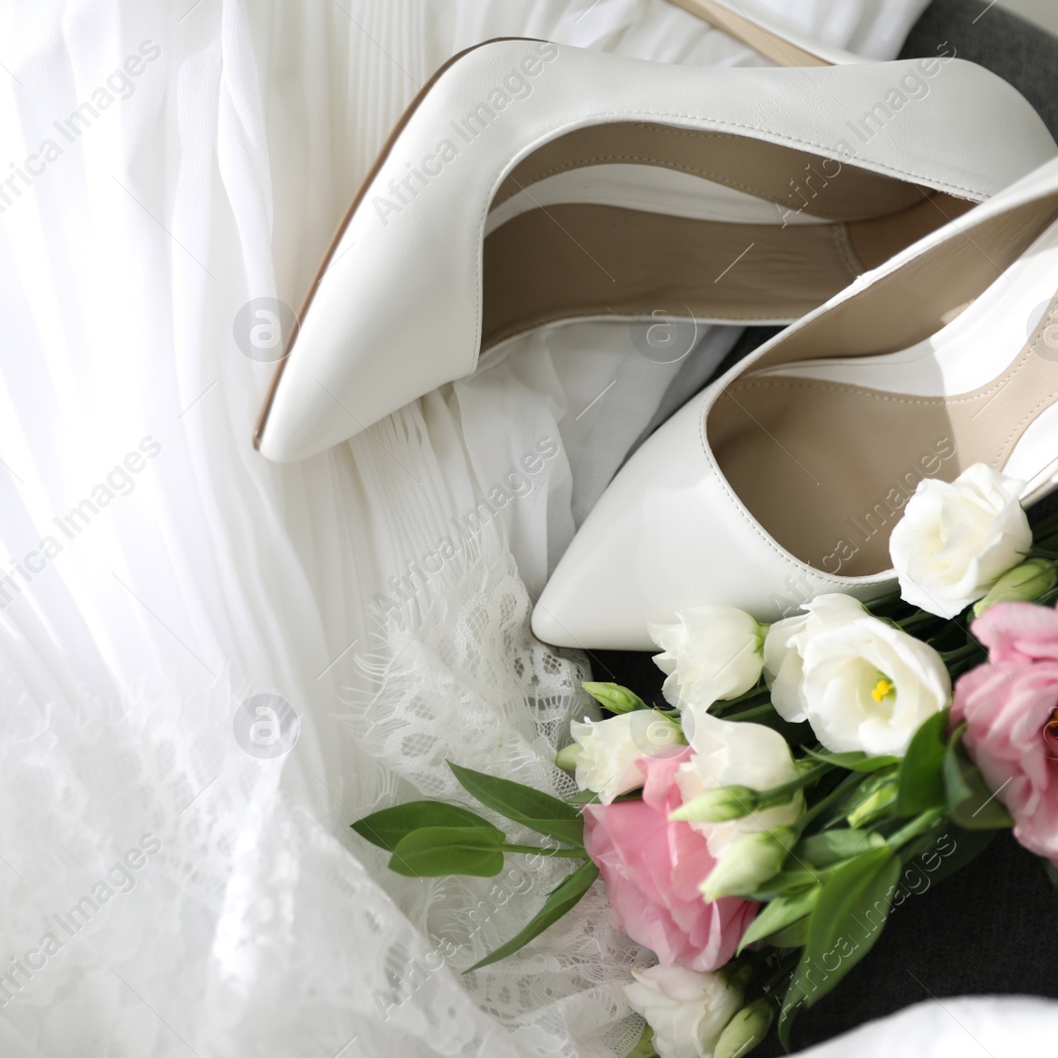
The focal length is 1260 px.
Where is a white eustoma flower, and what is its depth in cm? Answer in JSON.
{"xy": [739, 769], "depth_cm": 33.3}
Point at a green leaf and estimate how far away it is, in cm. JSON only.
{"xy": [846, 920], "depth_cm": 31.7}
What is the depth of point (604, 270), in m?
0.476
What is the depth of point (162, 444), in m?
0.396
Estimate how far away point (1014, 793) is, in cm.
31.3
